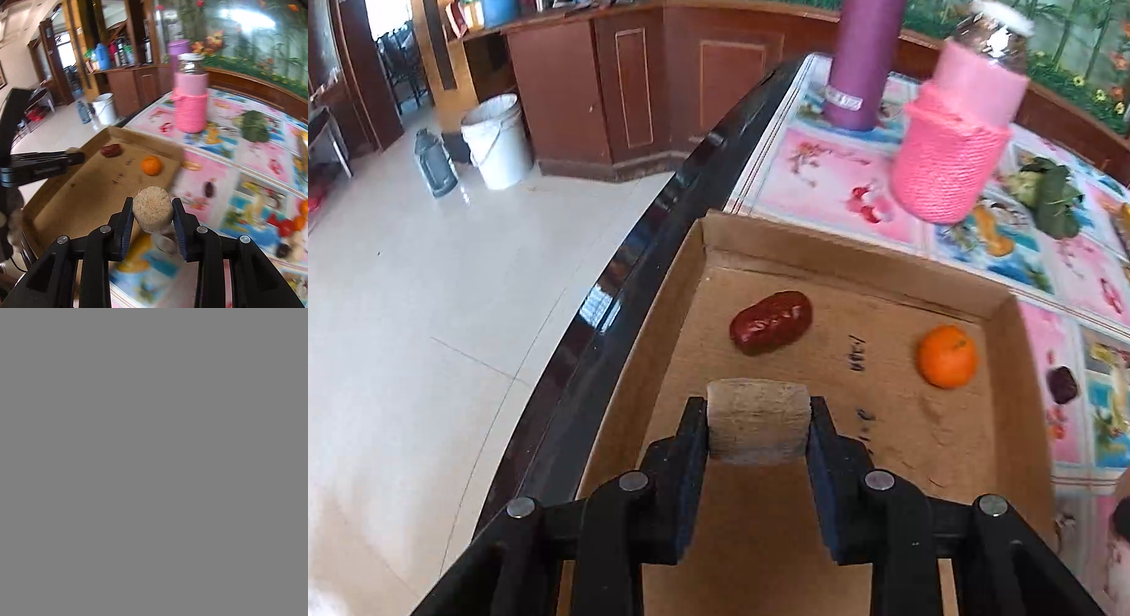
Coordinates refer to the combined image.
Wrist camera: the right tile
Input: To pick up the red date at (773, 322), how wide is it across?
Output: 1.1 inches
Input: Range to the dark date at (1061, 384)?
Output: 7.8 inches
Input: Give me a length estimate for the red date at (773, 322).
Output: 1.8 inches
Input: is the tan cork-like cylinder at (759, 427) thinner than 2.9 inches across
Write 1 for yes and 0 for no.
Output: 1
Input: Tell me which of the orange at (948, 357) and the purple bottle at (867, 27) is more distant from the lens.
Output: the purple bottle
